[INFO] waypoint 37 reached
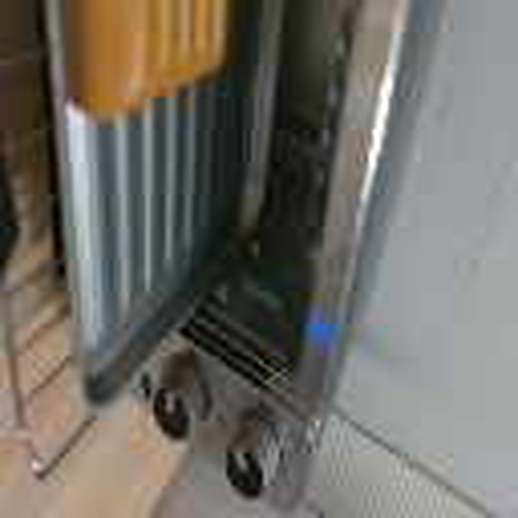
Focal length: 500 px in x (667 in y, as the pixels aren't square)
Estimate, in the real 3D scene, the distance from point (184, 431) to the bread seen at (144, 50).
8.2 in
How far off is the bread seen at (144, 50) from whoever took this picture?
8.5 in
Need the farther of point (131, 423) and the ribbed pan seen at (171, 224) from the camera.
point (131, 423)
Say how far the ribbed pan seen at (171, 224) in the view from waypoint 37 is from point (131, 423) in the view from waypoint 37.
12.3 in
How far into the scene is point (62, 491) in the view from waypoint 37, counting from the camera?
19.0 in
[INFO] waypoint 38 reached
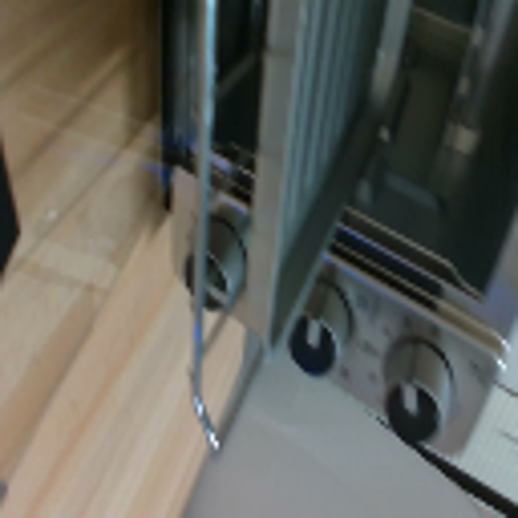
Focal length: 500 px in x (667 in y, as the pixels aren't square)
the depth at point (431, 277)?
10.7 in
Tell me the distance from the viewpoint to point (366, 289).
11.2 in
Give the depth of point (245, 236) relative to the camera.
11.9 in
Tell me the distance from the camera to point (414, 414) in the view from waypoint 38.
10.8 in
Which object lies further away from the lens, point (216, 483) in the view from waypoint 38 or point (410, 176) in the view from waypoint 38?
point (216, 483) in the view from waypoint 38
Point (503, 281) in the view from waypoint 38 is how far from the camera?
10.0 in
